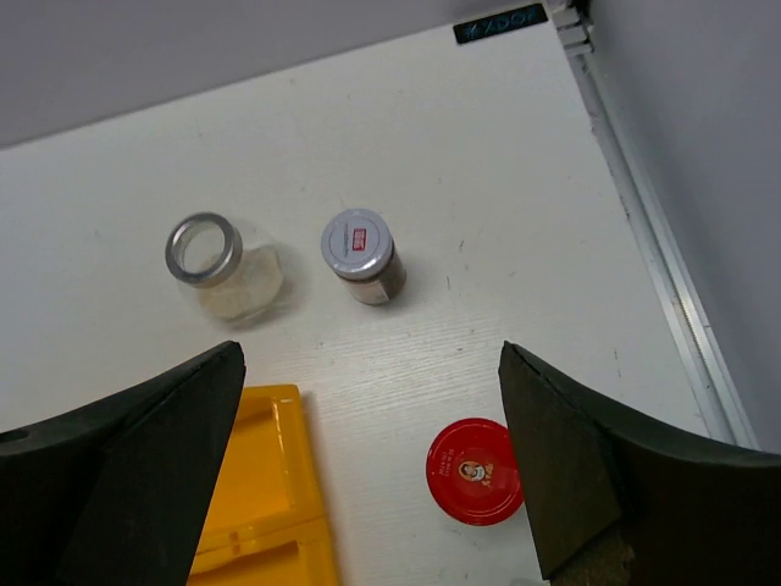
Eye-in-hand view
[request] How far forward, along the gripper's axis, is the red-lidded jar seen at (x=472, y=476) from the tips of the jaws?
[reply] About 0.023 m.
[request] What is the distance that the fingertips are from the silver-lidded jar seen at (x=359, y=250)?
[reply] About 0.267 m.
